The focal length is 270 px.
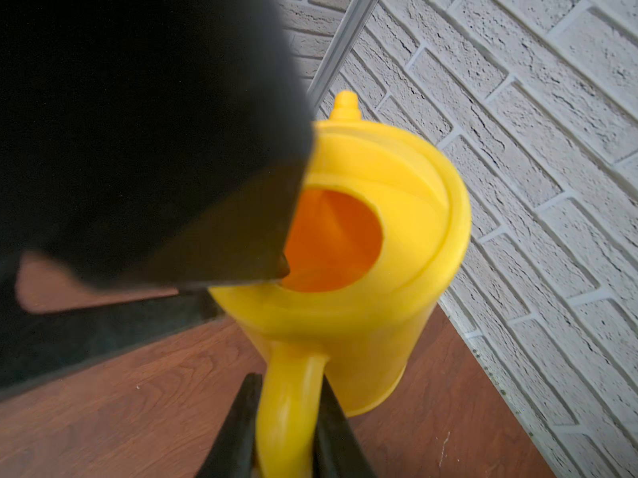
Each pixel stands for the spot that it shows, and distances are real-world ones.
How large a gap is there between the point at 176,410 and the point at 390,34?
2.207 ft

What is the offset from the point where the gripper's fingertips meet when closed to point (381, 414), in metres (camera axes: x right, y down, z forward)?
(0.094, 0.179, 0.295)

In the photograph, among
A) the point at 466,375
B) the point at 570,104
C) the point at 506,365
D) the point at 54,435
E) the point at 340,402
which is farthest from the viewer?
the point at 506,365

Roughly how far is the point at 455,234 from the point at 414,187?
19 millimetres

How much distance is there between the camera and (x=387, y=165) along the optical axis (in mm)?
92

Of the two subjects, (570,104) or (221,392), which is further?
(570,104)

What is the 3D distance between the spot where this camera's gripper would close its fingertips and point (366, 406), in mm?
55

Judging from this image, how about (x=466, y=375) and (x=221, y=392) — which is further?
(x=466, y=375)

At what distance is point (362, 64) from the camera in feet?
1.961

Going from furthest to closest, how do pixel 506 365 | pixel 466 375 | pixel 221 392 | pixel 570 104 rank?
pixel 506 365
pixel 466 375
pixel 570 104
pixel 221 392

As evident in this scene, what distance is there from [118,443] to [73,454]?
3.4cm

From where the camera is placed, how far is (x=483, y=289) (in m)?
0.552

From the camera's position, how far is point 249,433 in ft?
0.221

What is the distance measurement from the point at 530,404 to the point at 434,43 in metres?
0.635

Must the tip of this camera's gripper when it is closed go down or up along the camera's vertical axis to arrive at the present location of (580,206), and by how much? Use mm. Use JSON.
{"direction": "up", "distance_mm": 94}

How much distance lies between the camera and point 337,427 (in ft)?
0.215

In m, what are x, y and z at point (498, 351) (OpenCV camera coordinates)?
(0.338, 0.201, 0.564)

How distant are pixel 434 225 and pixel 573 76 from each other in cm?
48.2

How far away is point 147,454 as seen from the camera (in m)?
0.242

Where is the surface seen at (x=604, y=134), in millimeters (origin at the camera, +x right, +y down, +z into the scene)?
(369, -128, 397)

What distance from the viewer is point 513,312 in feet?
1.732

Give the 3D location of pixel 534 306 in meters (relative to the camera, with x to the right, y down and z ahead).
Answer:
(0.360, 0.107, 0.505)

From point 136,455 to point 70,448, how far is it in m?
0.055

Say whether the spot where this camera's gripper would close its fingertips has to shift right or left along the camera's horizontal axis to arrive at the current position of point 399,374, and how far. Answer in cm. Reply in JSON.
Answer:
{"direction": "right", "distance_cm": 4.6}

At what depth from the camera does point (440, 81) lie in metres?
0.506

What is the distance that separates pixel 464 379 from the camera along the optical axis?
0.510 m
